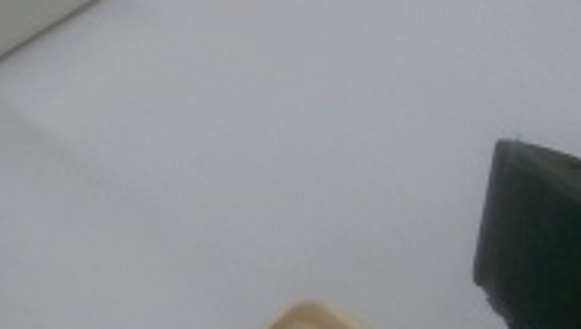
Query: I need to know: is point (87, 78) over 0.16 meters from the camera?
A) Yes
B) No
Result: A) Yes
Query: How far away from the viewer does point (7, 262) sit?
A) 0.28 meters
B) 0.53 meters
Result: A) 0.28 meters
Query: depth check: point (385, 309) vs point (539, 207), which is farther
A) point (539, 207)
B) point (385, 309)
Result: B) point (385, 309)
